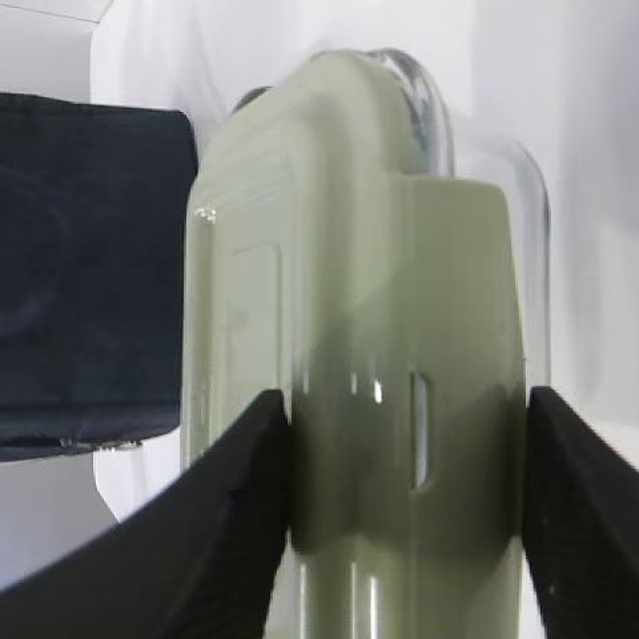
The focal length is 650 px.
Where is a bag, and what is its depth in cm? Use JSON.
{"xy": [75, 265], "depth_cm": 40.7}
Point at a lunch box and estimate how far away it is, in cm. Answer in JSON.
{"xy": [353, 265], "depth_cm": 10.6}
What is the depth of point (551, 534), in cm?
9.6
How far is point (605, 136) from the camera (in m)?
0.190
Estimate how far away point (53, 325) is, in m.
0.395
